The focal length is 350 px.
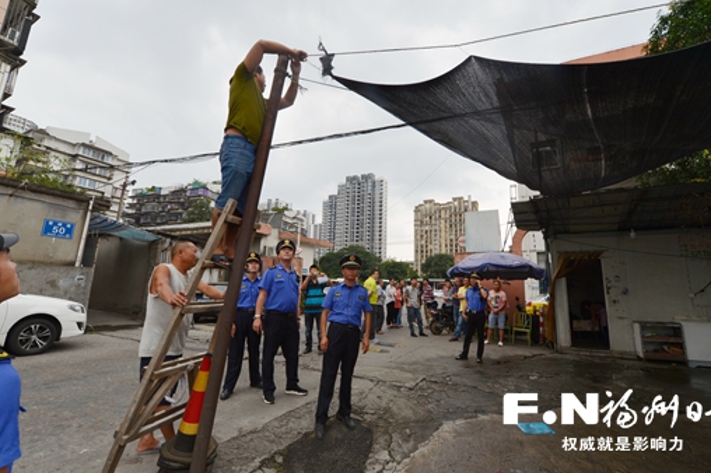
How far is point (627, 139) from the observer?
4.30 metres

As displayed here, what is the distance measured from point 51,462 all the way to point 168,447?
1273mm

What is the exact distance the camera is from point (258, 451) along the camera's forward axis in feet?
10.6

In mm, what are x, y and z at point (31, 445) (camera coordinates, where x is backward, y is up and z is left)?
(-3253, -1842, 2862)

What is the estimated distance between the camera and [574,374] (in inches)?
261

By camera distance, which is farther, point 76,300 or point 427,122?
point 76,300

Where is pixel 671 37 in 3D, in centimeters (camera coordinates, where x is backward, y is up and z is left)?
(-833, 513, -809)

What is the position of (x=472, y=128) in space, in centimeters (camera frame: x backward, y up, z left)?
(-451, 146, -157)

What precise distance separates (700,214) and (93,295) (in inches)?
762

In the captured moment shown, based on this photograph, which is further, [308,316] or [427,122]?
[308,316]

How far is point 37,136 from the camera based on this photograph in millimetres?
37923

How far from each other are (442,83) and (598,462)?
413 centimetres

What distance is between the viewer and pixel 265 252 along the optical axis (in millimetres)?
28059

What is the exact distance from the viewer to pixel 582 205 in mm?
7516

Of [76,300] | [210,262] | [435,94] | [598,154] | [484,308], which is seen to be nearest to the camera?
[210,262]

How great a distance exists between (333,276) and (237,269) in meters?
49.8

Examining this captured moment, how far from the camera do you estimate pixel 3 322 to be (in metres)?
6.27

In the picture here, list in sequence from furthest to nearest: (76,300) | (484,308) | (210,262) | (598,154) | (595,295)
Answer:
(595,295) → (76,300) → (484,308) → (598,154) → (210,262)

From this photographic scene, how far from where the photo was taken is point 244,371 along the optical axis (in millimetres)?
6068

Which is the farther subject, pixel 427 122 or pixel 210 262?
pixel 427 122

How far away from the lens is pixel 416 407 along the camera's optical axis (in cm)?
450

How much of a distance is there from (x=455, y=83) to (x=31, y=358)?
323 inches

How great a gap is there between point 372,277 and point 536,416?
583cm
